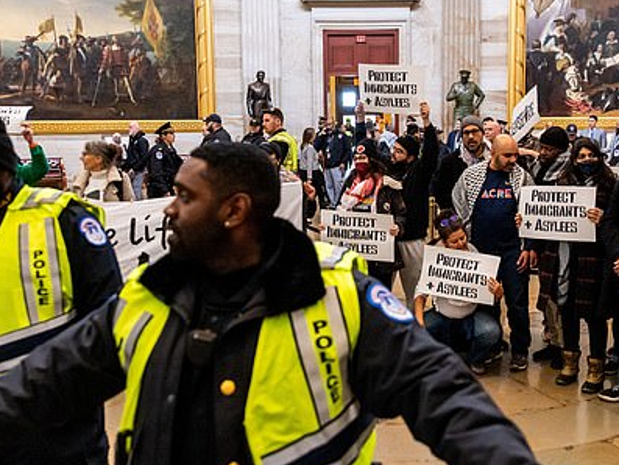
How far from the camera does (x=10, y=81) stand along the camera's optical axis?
54.4 feet

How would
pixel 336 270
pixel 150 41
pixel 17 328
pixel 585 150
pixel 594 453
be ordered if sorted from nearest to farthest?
pixel 336 270 → pixel 17 328 → pixel 594 453 → pixel 585 150 → pixel 150 41

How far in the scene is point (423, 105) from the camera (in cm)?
849

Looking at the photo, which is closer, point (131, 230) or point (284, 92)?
point (131, 230)

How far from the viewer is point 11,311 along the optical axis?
290cm

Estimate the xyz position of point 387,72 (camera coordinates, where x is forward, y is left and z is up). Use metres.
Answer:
(8.62, -0.80, 1.64)

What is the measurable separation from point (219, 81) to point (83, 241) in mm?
16318

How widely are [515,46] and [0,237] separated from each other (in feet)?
56.9

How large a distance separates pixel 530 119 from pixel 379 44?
11834 mm

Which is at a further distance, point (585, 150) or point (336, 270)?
point (585, 150)

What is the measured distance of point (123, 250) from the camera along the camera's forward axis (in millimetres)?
7806

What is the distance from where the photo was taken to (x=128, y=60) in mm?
17932

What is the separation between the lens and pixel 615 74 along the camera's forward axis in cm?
1832

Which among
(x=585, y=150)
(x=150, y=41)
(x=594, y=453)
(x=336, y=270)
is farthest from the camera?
(x=150, y=41)

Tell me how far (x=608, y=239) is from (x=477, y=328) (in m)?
1.31

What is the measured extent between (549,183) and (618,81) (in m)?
12.7

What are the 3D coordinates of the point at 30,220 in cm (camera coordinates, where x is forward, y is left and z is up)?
(297, 101, 4)

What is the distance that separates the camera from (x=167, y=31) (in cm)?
1832

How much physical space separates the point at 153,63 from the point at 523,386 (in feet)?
44.4

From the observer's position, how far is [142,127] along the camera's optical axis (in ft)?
58.5

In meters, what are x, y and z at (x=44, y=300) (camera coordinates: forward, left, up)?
(2.95, 0.95, -0.24)

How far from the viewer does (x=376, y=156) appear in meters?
7.47
